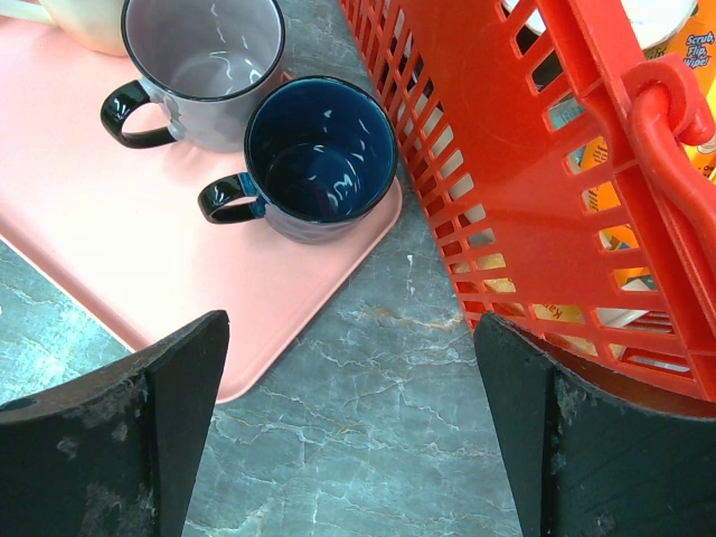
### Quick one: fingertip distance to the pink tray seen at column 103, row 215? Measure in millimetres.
240 millimetres

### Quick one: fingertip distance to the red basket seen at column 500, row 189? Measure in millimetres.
113 millimetres

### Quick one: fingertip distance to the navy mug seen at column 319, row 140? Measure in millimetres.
202 millimetres

